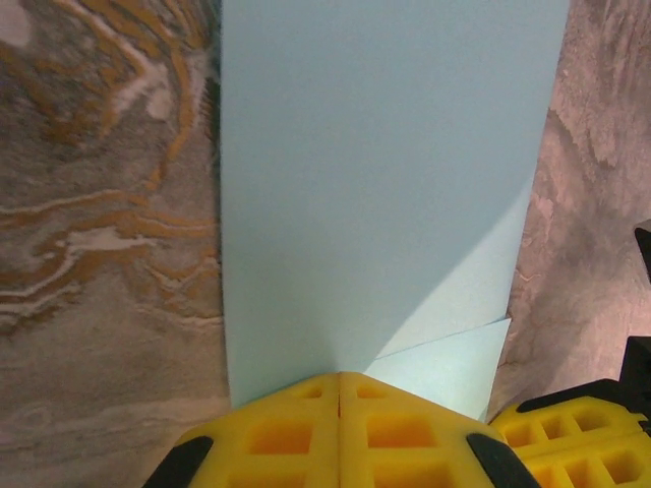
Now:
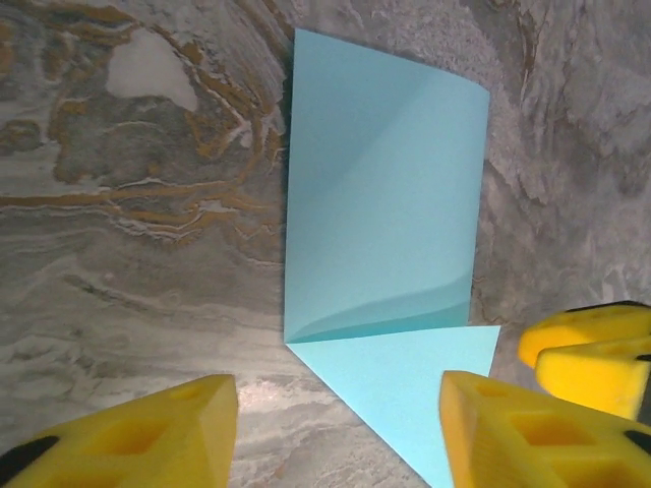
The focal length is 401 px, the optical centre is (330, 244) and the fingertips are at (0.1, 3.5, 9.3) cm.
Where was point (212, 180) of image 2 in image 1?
[89, 191]
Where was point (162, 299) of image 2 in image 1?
[9, 425]
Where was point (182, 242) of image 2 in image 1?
[39, 317]
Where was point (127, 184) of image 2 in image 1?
out of view
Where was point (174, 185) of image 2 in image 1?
[2, 211]
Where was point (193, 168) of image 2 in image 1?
[42, 170]
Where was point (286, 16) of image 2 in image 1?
out of view
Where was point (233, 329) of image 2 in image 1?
[164, 435]
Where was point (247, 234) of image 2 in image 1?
[178, 278]
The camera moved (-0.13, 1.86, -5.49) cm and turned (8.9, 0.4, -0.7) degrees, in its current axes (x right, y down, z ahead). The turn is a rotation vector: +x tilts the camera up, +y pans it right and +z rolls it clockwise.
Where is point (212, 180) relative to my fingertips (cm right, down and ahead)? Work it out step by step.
Match in image 1: (89, 191)
Lens distortion: small
Without the rotation = (89, 191) rotated by (-8.9, -0.4, 0.7) degrees = (88, 251)
Shift in x = 88 - 212 = -124 px
Pixels from centre = 88 - 330 = -242 px
Depth = (focal length * move right - pixels from centre * move ahead) / shift = (401 * (-0.13) - (-242) * (-5.49)) / (-124) = (-52.13 - 1328.58) / (-124) = -1380.71 / (-124) = 11.1 cm
Right of the camera = (x - centre x) * depth / focal length = (212 - 330) * 11.1 / 401 = -3.3 cm
Down from the camera = (y - centre y) * depth / focal length = (180 - 244) * 11.1 / 401 = -1.8 cm
Offset = (right, down, depth) - fingertips = (-3.3, -1.8, 11.1) - (0.1, 3.5, 9.3) = (-3.4, -5.3, 1.8) cm
Between the fingers? no
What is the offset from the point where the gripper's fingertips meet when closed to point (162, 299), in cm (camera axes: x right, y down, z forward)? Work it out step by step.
Match in image 1: (9, 425)
Lens distortion: small
Without the rotation = (9, 425) rotated by (-8.9, -0.4, 0.7) degrees = (-27, 503)
Shift in y = 503 - 299 = 204 px
Pixels from centre = 503 - 244 = 259 px
Depth = (focal length * move down - pixels from centre * move ahead) / shift = (401 * 1.86 - 259 * (-5.49)) / 204 = (745.86 - (-1421.91)) / 204 = 2167.77 / 204 = 10.6 cm
Right of the camera = (x - centre x) * depth / focal length = (162 - 330) * 10.6 / 401 = -4.4 cm
Down from the camera = (y - centre y) * depth / focal length = (299 - 244) * 10.6 / 401 = 1.5 cm
Offset = (right, down, depth) - fingertips = (-4.4, 1.5, 10.6) - (0.1, 3.5, 9.3) = (-4.5, -2.0, 1.3) cm
Between the fingers? no
